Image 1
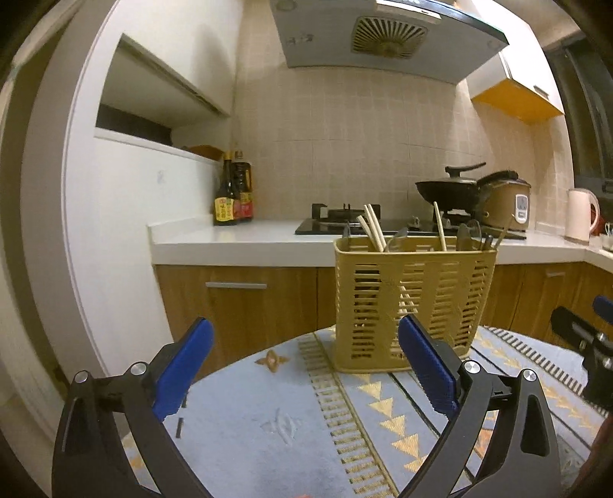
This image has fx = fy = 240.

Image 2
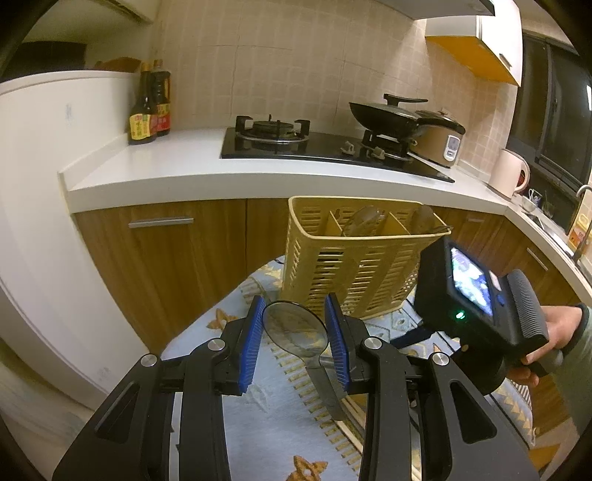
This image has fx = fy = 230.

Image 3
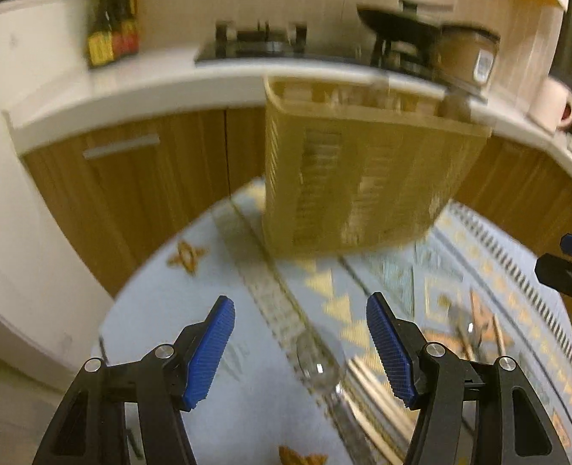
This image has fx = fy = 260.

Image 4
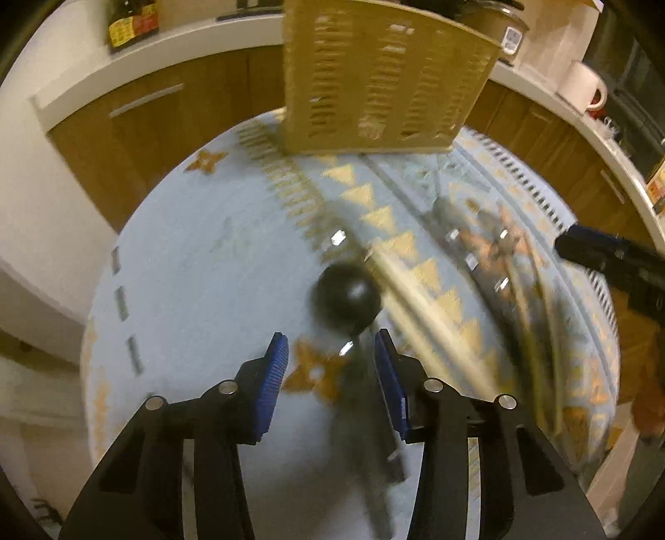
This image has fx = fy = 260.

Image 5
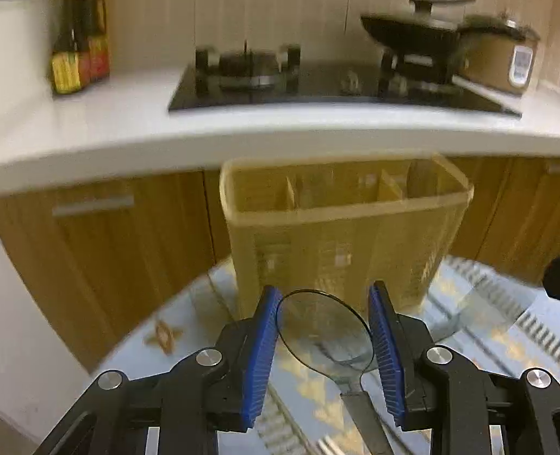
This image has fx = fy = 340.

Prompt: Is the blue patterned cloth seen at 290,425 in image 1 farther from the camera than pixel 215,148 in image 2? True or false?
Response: False.

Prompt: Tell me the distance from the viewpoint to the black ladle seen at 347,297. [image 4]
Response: 5.5 inches.

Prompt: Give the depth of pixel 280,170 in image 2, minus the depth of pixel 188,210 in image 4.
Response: 8.7 inches.

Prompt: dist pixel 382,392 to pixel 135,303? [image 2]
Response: 26.4 inches.

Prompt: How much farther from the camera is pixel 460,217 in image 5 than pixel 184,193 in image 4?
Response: 2.1 inches.

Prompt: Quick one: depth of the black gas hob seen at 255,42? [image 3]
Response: 19.0 inches.

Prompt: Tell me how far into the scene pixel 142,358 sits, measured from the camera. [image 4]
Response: 5.1 inches.

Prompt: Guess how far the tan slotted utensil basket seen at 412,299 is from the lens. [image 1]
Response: 8.6 inches.

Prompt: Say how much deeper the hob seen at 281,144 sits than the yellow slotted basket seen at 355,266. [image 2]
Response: 13.3 inches.

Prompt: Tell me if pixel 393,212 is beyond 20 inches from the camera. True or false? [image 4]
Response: False.

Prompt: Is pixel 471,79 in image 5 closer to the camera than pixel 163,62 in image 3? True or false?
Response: False.

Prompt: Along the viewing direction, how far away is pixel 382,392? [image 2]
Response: 2.2 inches.

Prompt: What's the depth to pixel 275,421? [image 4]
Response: 5.0 inches.

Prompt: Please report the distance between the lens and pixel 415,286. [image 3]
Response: 9.1 inches.

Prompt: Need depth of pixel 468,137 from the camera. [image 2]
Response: 41.2 inches.

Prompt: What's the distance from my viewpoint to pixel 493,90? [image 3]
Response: 36.9 inches.

